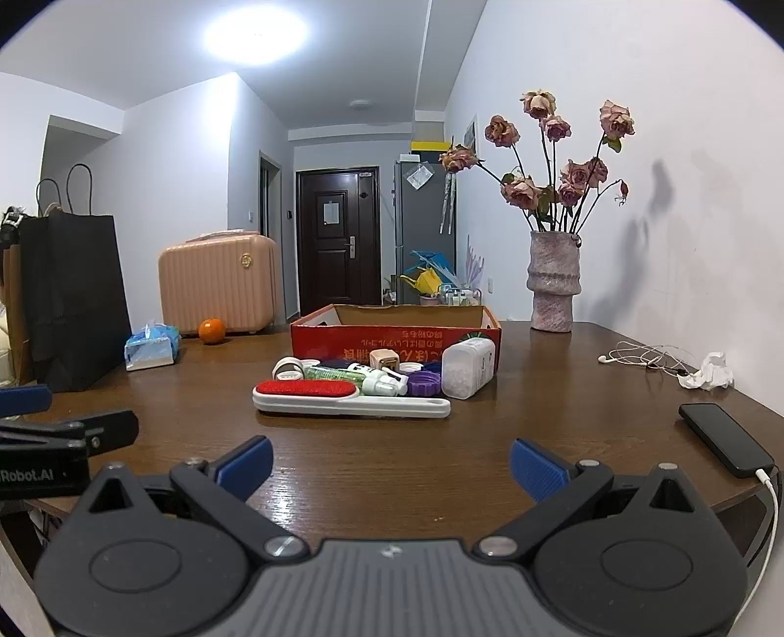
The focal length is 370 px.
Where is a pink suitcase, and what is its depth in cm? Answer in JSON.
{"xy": [219, 275], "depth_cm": 77.4}
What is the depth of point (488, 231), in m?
2.16
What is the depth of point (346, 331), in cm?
54.9
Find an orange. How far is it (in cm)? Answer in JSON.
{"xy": [213, 328], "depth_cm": 73.6}
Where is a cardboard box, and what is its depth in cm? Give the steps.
Pixel: (417, 332)
Opposite edges: (291, 327), (500, 338)
Size in pixels = √((500 - 291)² + (338 - 327)²) = 209 px
Physical size ≈ 32.3 cm
Depth = focal length × physical size / size in pixels = 370 × 32.3 / 209 = 57.2 cm
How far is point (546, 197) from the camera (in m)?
0.71
